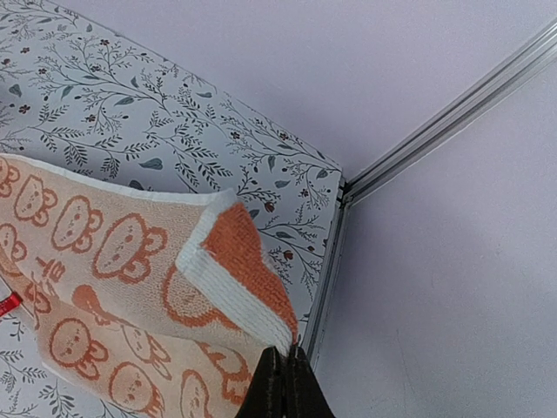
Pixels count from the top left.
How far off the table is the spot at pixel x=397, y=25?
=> Roughly 263 millimeters.
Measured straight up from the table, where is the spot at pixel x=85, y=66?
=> Roughly 0 millimeters.
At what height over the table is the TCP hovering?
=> Roughly 242 millimeters.
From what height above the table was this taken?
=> Roughly 335 millimeters.
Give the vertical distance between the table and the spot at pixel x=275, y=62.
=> Roughly 102 millimeters.
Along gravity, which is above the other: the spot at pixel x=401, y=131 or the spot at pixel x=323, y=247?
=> The spot at pixel x=401, y=131.
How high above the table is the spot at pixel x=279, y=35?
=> Roughly 145 millimeters.
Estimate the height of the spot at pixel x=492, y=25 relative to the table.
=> Roughly 361 millimeters.
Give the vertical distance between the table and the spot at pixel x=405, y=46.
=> Roughly 247 millimeters.
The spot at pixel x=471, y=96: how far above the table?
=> Roughly 265 millimeters.
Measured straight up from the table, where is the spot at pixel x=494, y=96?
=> Roughly 296 millimeters.
